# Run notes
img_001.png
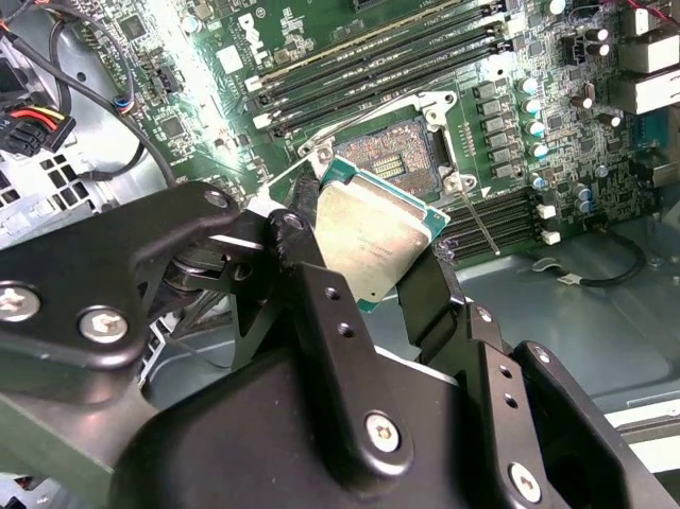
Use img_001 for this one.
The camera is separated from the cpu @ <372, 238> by 14.8 centimetres.
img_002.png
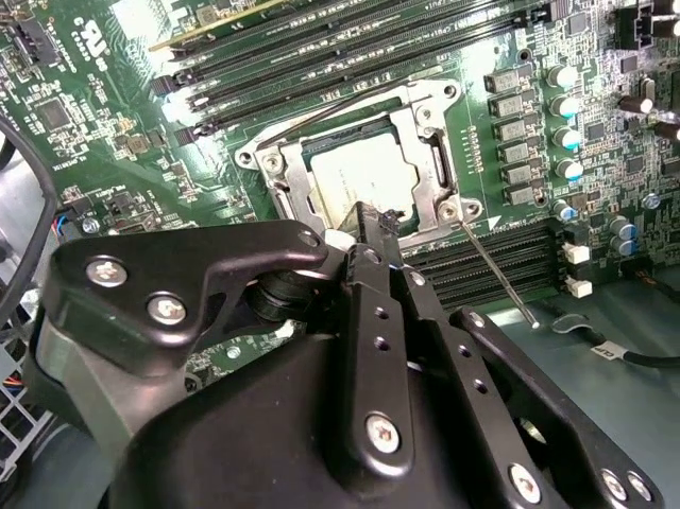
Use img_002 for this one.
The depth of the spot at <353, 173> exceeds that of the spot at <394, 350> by 10.2 centimetres.
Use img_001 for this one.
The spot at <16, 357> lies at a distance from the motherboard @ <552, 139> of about 28.6 centimetres.
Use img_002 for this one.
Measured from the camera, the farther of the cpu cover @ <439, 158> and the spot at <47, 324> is the cpu cover @ <439, 158>.
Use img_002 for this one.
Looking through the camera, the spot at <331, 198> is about 19.2 centimetres away.
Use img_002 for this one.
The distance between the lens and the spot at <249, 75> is 17.3 centimetres.
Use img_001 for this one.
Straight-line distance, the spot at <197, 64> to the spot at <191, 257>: 19.1 centimetres.
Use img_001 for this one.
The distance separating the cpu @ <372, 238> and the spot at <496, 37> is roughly 16.6 centimetres.
